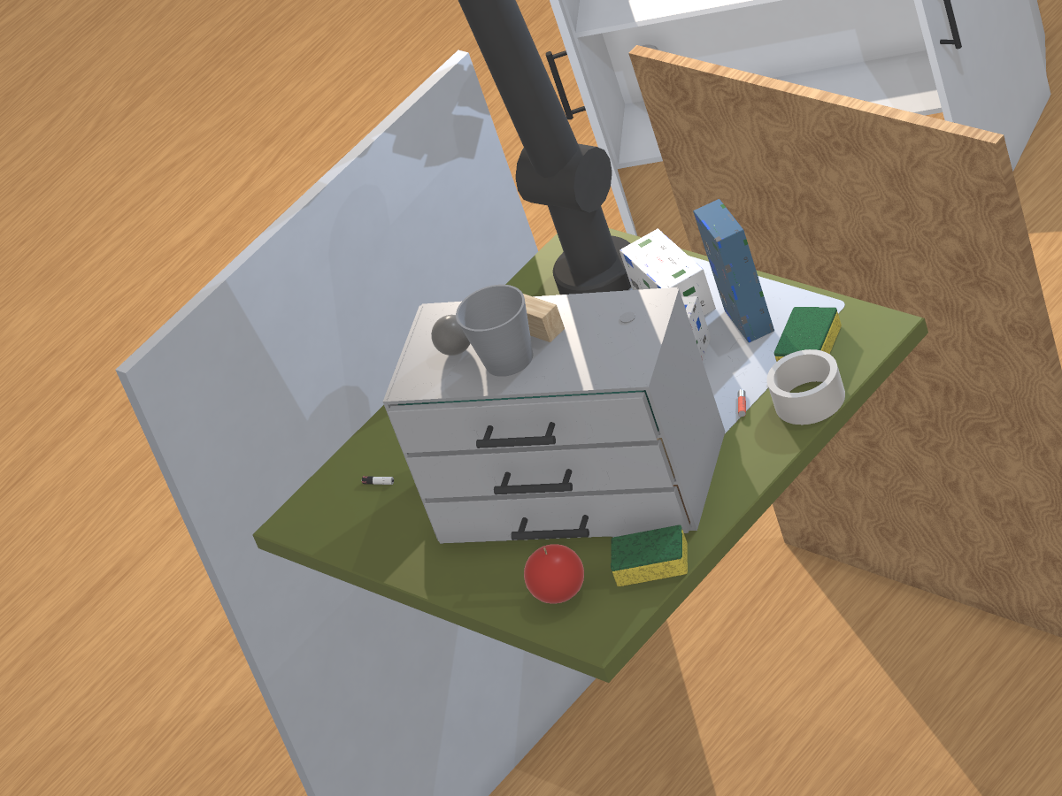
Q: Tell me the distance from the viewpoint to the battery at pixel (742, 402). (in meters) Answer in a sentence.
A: Measured from the camera, the battery at pixel (742, 402) is 5.04 m away.
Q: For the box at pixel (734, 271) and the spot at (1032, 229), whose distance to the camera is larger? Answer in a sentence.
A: Of the box at pixel (734, 271) and the spot at (1032, 229), the one sitting further away is the spot at (1032, 229).
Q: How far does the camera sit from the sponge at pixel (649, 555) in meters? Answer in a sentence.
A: The distance from the camera to the sponge at pixel (649, 555) comes out to 4.83 m.
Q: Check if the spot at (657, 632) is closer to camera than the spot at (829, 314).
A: no
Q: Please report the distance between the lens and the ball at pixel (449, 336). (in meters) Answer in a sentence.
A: The ball at pixel (449, 336) sits 4.86 m from the camera.
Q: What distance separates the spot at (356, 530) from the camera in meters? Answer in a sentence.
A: The depth of the spot at (356, 530) is 5.08 m.
